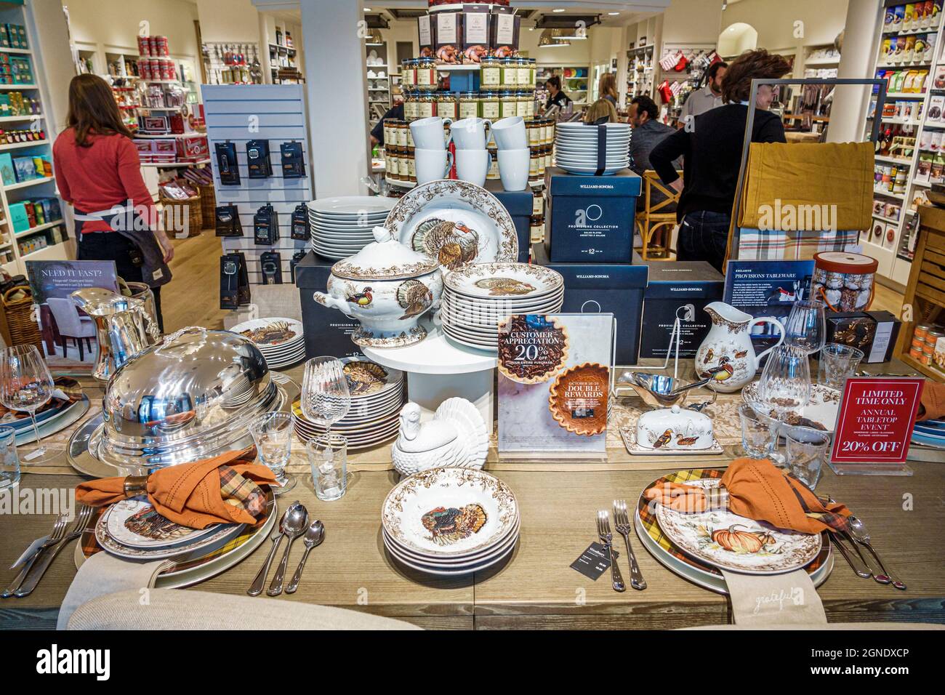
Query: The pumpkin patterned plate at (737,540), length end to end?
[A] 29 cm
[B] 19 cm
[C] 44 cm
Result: A
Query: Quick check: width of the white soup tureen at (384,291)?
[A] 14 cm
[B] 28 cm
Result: B
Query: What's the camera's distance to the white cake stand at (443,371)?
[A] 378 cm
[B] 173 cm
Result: B
